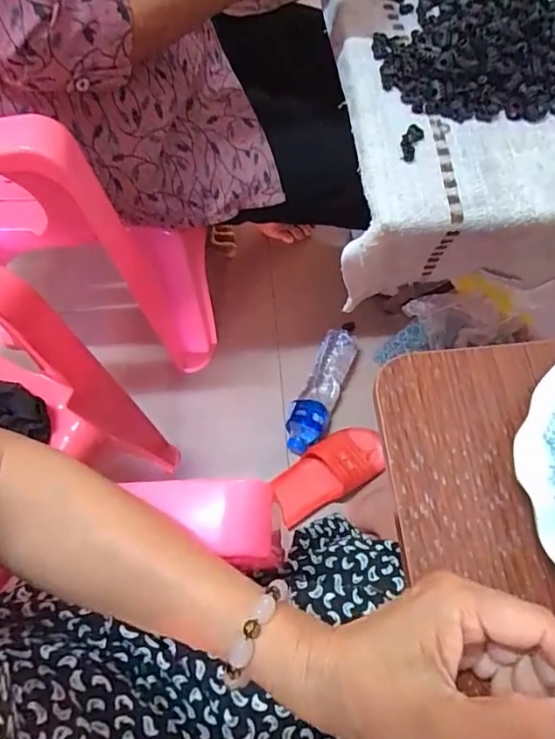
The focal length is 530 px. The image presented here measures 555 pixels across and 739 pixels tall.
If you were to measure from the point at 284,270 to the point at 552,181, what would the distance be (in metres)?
0.617

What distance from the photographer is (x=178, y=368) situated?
0.887 metres

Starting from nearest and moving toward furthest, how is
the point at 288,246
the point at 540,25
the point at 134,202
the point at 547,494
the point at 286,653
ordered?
the point at 286,653, the point at 547,494, the point at 540,25, the point at 134,202, the point at 288,246

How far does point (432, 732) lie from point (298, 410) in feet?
1.988

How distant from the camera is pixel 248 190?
59.3cm

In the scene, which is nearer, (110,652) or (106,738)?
(106,738)

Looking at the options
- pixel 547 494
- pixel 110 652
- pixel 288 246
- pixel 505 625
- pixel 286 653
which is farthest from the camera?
pixel 288 246

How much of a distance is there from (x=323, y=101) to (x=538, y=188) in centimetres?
25.1

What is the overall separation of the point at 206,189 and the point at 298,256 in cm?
43.8

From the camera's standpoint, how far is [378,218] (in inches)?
17.02

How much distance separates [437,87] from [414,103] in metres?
0.025

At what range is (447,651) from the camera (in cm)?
23.2

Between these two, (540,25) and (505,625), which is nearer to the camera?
(505,625)

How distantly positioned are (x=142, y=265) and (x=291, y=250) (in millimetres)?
368

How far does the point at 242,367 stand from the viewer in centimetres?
89.3

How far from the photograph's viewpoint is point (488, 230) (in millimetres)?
436

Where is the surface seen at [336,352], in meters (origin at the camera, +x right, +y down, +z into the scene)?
(0.099, -0.031, 0.869)

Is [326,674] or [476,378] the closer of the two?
[326,674]

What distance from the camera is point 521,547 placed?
1.020 feet

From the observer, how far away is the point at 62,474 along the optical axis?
317 millimetres

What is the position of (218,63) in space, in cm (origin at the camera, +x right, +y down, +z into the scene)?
(-6.3, -33.2, 55.9)

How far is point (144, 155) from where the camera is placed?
1.793ft

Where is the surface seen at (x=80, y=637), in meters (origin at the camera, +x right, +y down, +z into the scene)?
(-0.135, 0.183, 0.389)
